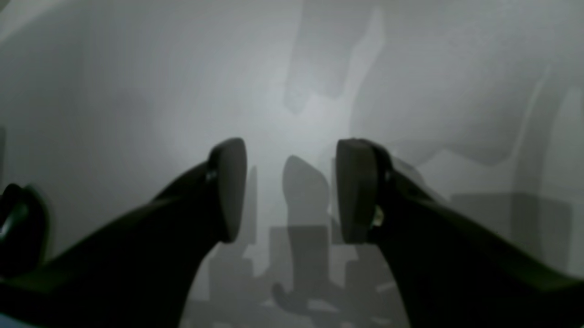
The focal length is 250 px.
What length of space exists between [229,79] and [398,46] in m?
0.103

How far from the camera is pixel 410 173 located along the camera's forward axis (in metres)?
0.126

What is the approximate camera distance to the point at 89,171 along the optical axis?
0.702ft

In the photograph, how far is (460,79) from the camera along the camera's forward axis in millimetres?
115

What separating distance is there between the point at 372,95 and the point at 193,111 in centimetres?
12.1

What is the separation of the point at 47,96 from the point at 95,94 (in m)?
0.071

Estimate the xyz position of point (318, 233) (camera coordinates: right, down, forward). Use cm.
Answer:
(1.3, 3.9, 14.7)

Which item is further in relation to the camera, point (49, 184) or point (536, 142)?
point (49, 184)

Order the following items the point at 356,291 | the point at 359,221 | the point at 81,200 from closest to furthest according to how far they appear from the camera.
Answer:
the point at 359,221
the point at 356,291
the point at 81,200

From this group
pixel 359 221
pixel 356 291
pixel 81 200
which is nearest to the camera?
pixel 359 221

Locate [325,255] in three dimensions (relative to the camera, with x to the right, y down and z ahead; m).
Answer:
(0.017, 0.052, 0.146)

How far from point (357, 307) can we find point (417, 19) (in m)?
0.156

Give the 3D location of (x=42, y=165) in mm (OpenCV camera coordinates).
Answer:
(-248, -1, 237)

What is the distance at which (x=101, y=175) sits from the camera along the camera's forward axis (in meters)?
0.209

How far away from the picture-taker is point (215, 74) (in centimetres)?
16.7

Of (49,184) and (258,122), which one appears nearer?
(258,122)

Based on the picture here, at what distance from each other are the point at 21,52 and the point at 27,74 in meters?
0.026

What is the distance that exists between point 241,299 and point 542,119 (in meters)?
0.195

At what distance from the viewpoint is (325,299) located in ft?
0.485

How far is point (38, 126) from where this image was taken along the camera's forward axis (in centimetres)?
23.8

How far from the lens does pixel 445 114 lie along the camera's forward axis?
0.119m

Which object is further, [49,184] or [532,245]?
[49,184]

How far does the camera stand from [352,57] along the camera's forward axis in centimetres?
13.4
